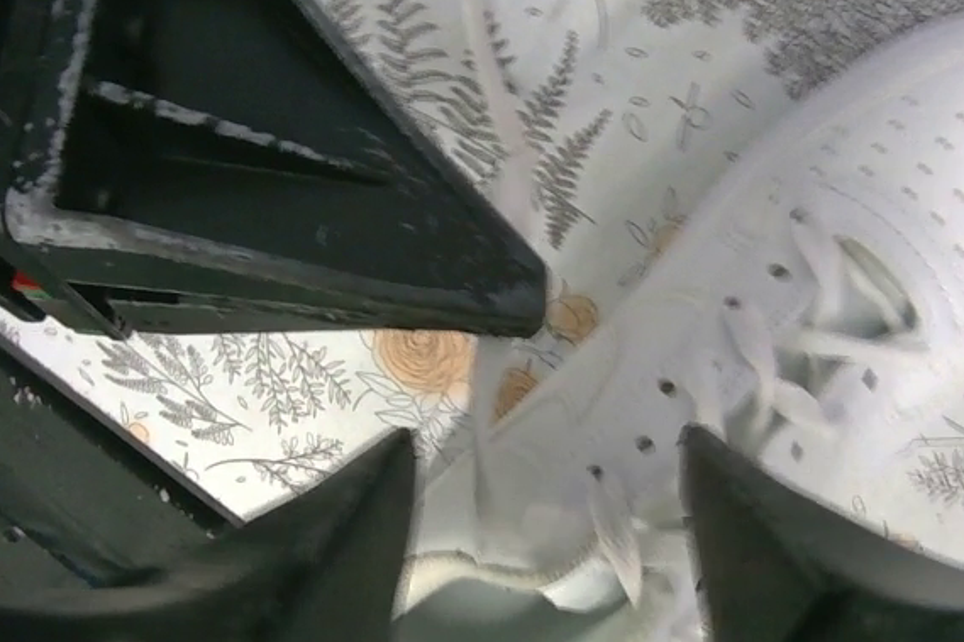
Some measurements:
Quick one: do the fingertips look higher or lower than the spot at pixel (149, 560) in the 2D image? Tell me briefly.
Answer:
The fingertips are higher in the 2D image.
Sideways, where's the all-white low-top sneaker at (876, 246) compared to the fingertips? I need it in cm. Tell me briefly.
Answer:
About 7.7 cm right.
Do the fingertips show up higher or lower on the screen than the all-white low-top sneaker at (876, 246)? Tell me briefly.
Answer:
The fingertips are lower in the camera image.
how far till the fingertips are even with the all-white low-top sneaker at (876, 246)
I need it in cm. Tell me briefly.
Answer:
4.8 cm along the approach axis.
